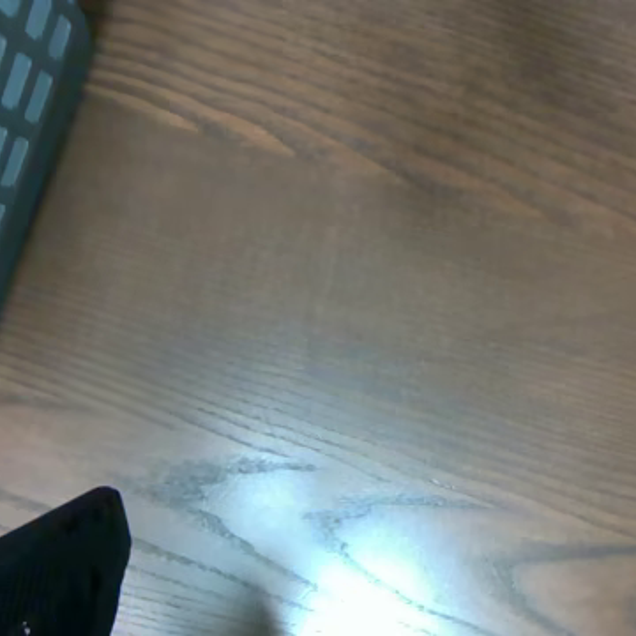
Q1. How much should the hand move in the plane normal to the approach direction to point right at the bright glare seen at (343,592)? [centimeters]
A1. Left by 3.6 centimeters, down by 24.2 centimeters

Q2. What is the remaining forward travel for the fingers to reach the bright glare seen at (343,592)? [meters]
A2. 0.177 meters

